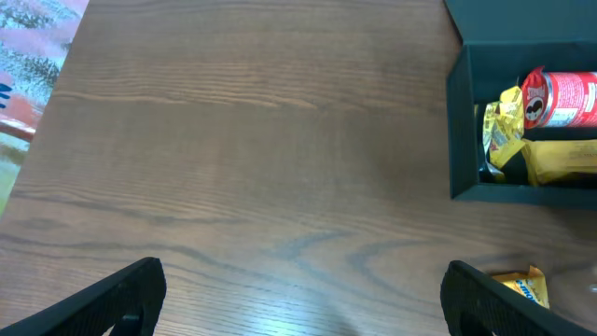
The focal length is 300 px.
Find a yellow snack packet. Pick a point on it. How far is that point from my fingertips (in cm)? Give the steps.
Where the fingertips would meet: at (297, 275), depth ~ 9.5 cm
Yellow snack packet: at (558, 159), depth ~ 35.5 cm
Ahead = object depth - fingertip depth = 35.5 - 9.5 = 26.0 cm
Right of the fingertips ~ 30.6 cm
Down from the fingertips ~ -4.4 cm
Total distance = sqrt(ahead**2 + right**2 + down**2) = sqrt(26.0**2 + 30.6**2 + (-4.4)**2) = 40.4 cm
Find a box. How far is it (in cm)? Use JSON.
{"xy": [520, 34], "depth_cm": 36.7}
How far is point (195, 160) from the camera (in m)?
0.472
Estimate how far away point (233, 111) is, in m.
0.487
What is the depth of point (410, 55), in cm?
46.5
